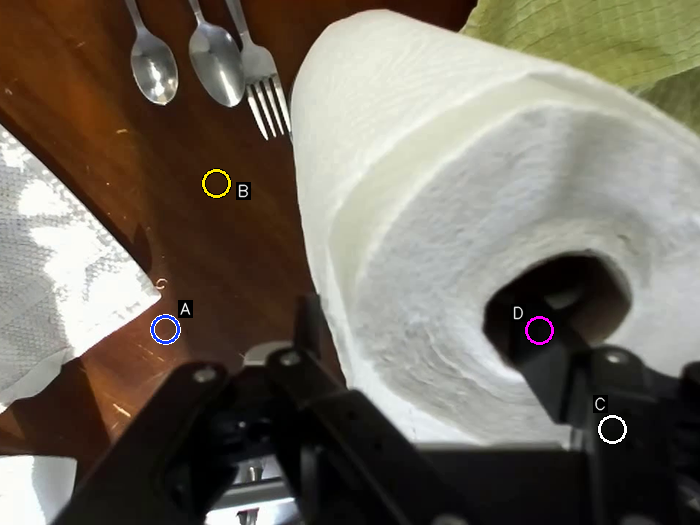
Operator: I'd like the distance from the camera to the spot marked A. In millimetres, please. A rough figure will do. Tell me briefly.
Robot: 460 mm from the camera.
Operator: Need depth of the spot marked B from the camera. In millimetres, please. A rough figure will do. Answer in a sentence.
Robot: That's 411 mm.
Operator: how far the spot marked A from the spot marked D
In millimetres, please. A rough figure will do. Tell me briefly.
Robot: 380 mm or so.
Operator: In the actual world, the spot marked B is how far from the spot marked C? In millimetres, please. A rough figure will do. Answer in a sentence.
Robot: My estimate is 362 mm.
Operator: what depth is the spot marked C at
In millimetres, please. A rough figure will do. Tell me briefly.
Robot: Close to 93 mm.
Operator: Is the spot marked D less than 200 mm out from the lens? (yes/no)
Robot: yes
